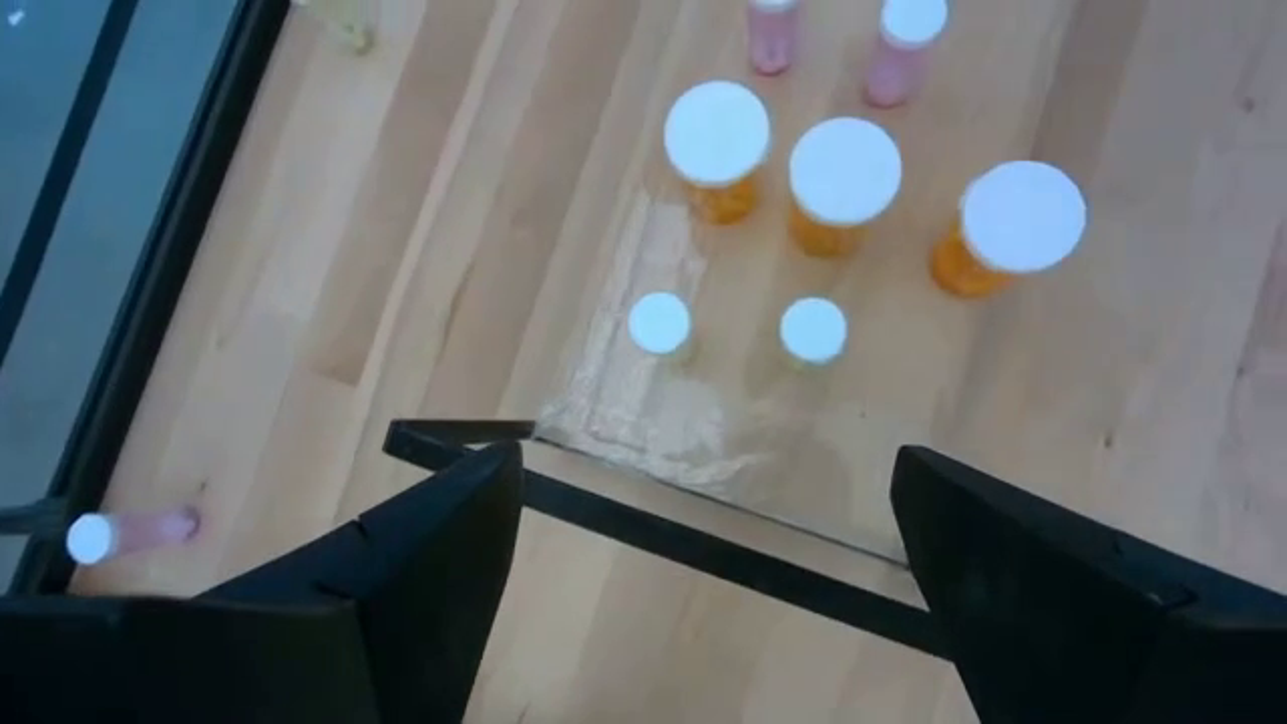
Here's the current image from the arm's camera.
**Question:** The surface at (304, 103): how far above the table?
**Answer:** Approx. 0 millimeters

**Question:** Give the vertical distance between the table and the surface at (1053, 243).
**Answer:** Approx. 109 millimeters

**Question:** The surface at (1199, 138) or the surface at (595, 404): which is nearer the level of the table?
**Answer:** The surface at (1199, 138)

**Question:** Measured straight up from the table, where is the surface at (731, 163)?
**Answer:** Approx. 108 millimeters

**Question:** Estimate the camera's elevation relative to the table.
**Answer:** Approx. 376 millimeters

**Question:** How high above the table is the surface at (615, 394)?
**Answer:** Approx. 43 millimeters

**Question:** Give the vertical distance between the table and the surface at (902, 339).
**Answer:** Approx. 43 millimeters

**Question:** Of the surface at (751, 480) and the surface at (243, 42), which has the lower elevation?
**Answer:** The surface at (243, 42)

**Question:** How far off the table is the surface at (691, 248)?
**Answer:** Approx. 42 millimeters

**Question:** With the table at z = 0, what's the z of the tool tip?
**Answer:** Approx. 265 millimeters

